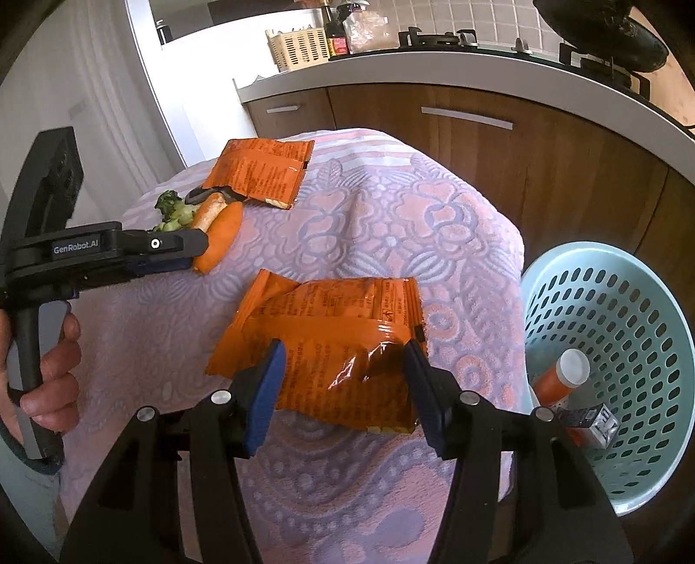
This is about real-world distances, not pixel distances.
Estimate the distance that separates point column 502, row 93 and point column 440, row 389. Roughly 35.6 cm in a straight line.
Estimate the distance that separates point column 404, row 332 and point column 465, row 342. Roughly 3.7 cm in a straight line.
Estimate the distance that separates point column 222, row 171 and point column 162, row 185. Roughly 25.4 cm in a straight line.
